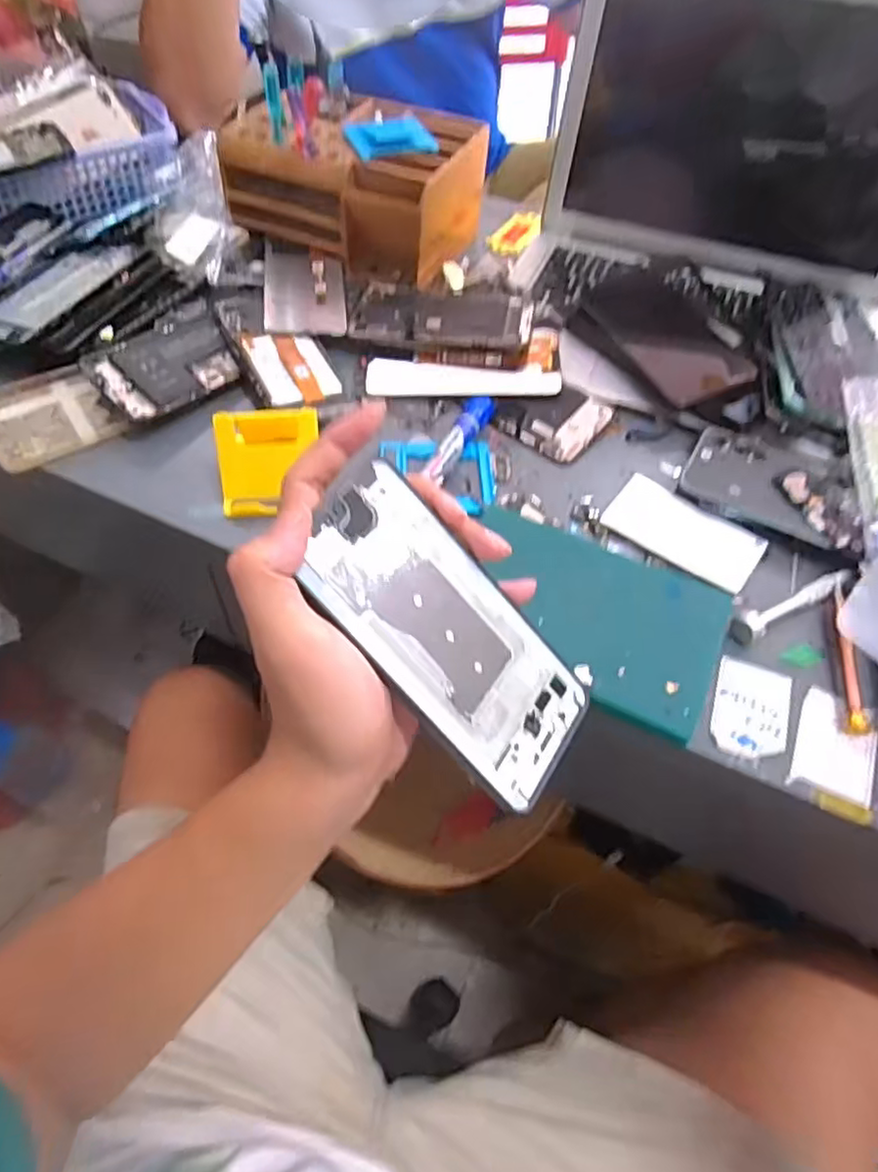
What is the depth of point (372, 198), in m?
0.58
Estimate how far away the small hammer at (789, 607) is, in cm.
41.5
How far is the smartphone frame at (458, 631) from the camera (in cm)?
29.7
